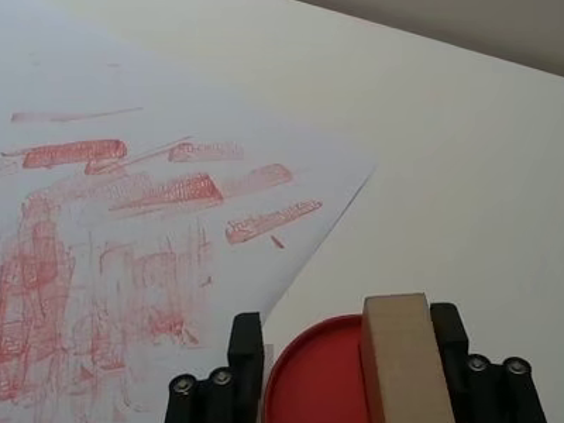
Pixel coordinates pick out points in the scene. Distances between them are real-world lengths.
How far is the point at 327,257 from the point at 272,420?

~2.6 in.

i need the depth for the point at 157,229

~8.8 in.

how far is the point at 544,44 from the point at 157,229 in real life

~8.6 in.

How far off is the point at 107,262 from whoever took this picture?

~8.5 in.

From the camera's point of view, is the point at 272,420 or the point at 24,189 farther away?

The point at 24,189.

